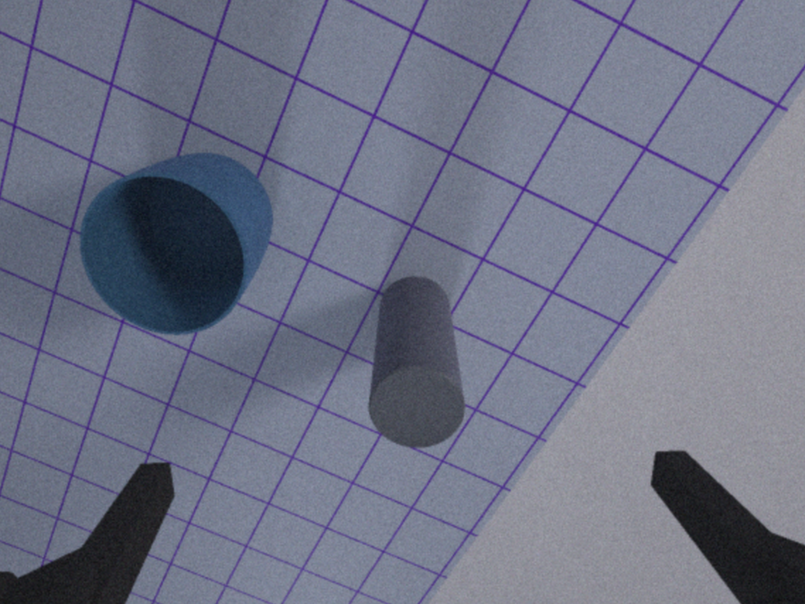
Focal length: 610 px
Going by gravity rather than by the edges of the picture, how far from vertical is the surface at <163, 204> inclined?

Approximately 90 deg.

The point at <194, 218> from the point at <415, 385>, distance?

Approximately 11.3 centimetres.

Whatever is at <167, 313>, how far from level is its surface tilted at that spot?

Approximately 89 deg.

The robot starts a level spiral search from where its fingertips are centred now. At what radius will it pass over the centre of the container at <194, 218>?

Approximately 8.3 centimetres.

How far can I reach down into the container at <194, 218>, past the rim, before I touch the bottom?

Approximately 4.7 centimetres.

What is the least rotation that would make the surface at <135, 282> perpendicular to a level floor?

Approximately 1 deg.

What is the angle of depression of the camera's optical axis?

Approximately 67 deg.

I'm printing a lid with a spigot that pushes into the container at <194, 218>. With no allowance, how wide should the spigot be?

Approximately 5.1 centimetres.

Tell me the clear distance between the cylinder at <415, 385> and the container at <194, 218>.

Approximately 4.7 centimetres.

